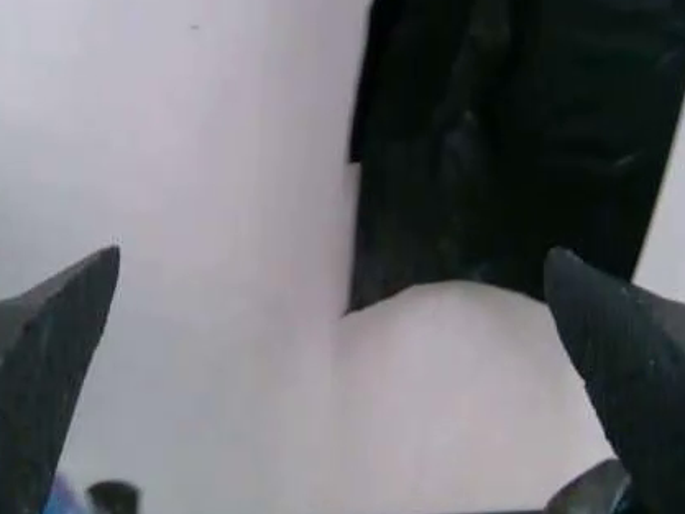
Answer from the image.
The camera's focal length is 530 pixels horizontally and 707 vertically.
Range to point (125,122)?
Options: 48.0 centimeters | 30.1 centimeters
48.0 centimeters
the depth at point (170,316)?
Options: 368.8 centimeters | 195.0 centimeters | 103.1 centimeters | 54.5 centimeters
54.5 centimeters
At what distance from the camera does point (437,161) appear?
Options: 49.4 centimeters | 27.5 centimeters
49.4 centimeters
In this picture, how far from the camera is point (467,199)?
Options: 37.6 centimeters | 54.6 centimeters
54.6 centimeters
Point (94,158) to point (301,137), how far?
Options: 33.0 centimeters | 11.9 centimeters | 19.8 centimeters
19.8 centimeters
Depth reading at point (178,137)?
Options: 30.9 centimeters | 49.4 centimeters
49.4 centimeters
Say the depth of point (301,137).
Options: 27.5 centimeters | 51.6 centimeters
51.6 centimeters
